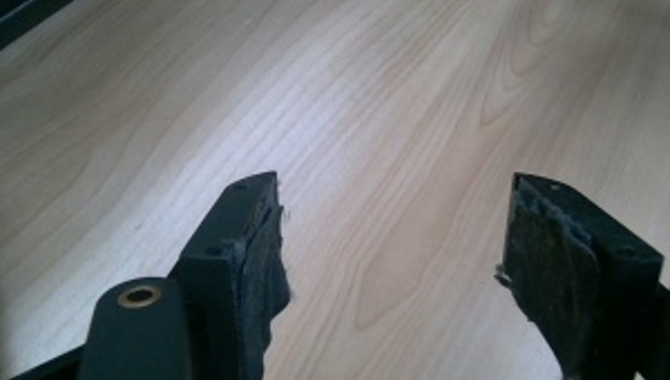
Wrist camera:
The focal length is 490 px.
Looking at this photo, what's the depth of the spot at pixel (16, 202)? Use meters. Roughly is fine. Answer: 0.19m
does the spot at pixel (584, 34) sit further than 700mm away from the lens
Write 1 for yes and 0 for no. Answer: 0
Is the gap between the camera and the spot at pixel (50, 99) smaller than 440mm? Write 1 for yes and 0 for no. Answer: 1
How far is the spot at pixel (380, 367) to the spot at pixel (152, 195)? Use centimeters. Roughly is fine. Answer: 12cm
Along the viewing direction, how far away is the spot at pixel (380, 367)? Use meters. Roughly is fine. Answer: 0.19m
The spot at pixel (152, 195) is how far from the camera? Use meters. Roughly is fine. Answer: 0.20m
